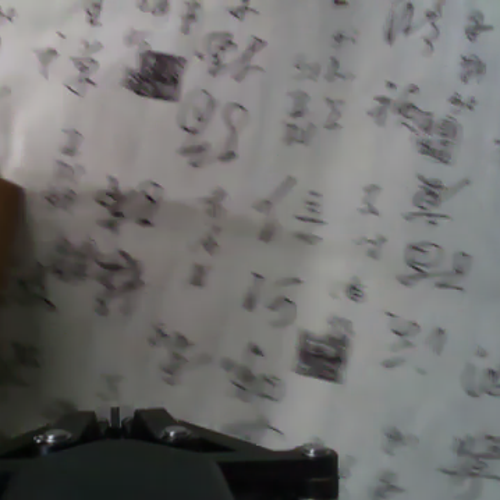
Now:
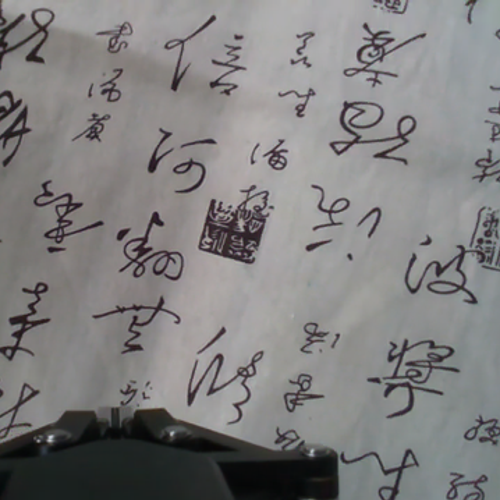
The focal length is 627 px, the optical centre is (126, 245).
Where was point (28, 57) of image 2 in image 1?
[139, 222]
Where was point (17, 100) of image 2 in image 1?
[131, 258]
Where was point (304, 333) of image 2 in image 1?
[388, 438]
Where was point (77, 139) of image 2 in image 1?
[184, 288]
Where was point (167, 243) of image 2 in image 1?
[268, 370]
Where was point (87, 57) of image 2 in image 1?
[188, 219]
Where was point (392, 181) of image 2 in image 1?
[450, 306]
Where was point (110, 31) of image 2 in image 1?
[207, 197]
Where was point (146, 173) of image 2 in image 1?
[245, 312]
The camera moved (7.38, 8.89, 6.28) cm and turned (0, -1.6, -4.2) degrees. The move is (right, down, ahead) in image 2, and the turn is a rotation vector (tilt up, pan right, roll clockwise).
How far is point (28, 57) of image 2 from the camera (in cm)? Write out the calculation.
Match in image 1: (139, 222)
Lens distortion: small
Without the rotation = (139, 222) rotated by (0, 1.6, 4.2) degrees = (158, 224)
Shift in y = 224 - 57 = 167 px
Pixels from centre = 224 - 245 = -21 px
Depth = (focal length · move down - pixels from centre · move ahead) / shift = (627 · 8.89 - (-21) · 6.28) / 167 = (5574.03 - (-131.88)) / 167 = 5705.91 / 167 = 34.2 cm
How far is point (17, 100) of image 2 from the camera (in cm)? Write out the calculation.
Match in image 1: (131, 258)
Lens distortion: small
Without the rotation = (131, 258) rotated by (0, 1.6, 4.2) degrees = (148, 259)
Shift in y = 259 - 100 = 159 px
Pixels from centre = 259 - 245 = 14 px
Depth = (focal length · move down - pixels from centre · move ahead) / shift = (627 · 8.89 - 14 · 6.28) / 159 = (5574.03 - 87.92) / 159 = 5486.11 / 159 = 34.5 cm
